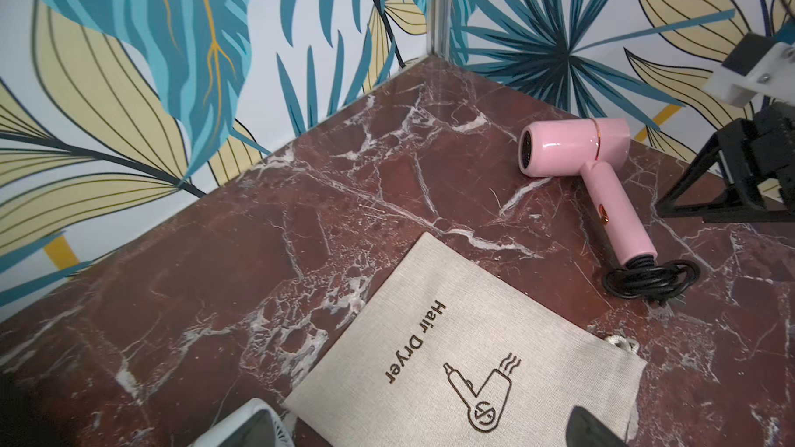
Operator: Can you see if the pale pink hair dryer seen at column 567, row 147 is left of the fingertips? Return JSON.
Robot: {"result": false}
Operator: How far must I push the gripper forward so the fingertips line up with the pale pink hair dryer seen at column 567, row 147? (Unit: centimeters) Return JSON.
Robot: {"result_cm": 31.8}
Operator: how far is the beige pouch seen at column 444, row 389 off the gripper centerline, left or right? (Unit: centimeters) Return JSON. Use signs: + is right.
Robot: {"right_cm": 2.3}
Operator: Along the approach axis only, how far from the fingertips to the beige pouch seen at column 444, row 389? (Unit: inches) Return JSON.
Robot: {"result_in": 5.0}
